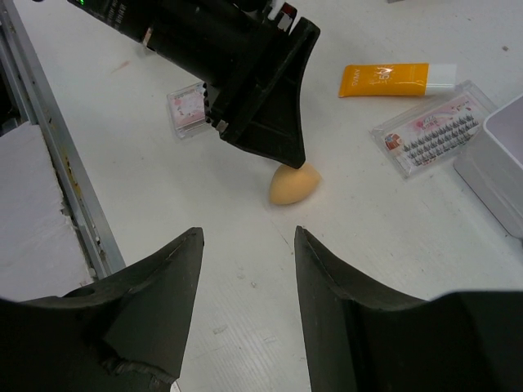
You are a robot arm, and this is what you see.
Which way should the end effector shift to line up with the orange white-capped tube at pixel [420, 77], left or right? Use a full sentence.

From the hand's current position, the orange white-capped tube at pixel [420, 77] is to the right.

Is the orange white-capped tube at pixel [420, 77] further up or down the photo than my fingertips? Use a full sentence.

In the photo, the orange white-capped tube at pixel [420, 77] appears further up.

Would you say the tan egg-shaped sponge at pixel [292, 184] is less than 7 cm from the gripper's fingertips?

Nope

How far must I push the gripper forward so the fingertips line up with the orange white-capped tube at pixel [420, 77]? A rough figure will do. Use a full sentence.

To be level with the orange white-capped tube at pixel [420, 77], the gripper must still advance 23 cm.

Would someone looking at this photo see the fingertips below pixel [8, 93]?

Yep.

